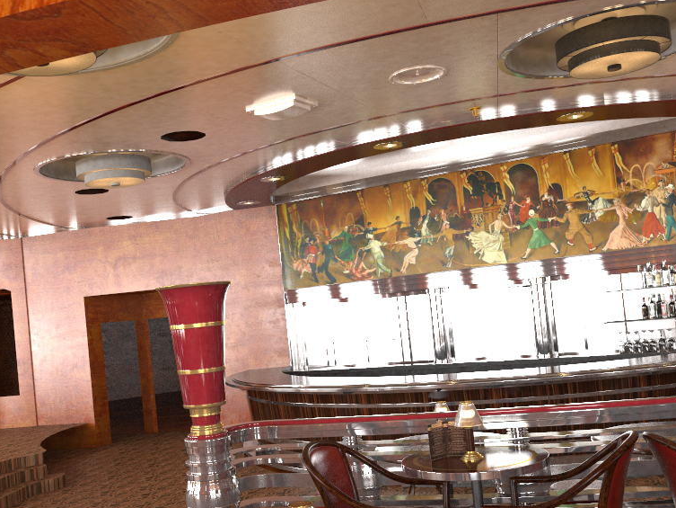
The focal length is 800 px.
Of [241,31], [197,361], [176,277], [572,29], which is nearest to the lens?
[197,361]

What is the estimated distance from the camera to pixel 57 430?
12051mm

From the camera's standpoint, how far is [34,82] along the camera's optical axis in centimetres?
550

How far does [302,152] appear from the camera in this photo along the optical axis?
8.88 metres

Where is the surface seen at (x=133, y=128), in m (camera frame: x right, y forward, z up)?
(-1.82, 7.04, 1.11)

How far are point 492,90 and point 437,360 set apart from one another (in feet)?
16.1

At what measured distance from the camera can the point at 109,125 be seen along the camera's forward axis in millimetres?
6856

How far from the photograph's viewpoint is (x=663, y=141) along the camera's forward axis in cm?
972

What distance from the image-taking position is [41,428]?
40.9 feet

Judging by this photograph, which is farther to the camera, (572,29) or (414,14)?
(572,29)

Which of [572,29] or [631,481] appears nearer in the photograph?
[572,29]

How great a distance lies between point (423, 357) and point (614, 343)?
8.53 ft

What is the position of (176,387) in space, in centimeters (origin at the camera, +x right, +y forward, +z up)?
(-471, 2287, -390)

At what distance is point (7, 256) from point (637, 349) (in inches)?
387

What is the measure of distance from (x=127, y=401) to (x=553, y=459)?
15417mm

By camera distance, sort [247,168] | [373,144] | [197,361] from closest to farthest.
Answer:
[197,361]
[373,144]
[247,168]

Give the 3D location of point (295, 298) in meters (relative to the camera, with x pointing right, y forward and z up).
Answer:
(-0.65, 12.18, -0.69)

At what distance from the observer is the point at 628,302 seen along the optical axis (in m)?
10.1

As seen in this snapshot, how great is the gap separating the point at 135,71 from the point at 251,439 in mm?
2784

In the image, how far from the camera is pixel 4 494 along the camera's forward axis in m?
8.68

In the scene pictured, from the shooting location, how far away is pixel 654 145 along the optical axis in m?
9.77

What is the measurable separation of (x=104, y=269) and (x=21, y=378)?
2353 mm

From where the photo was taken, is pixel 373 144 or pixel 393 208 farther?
pixel 393 208
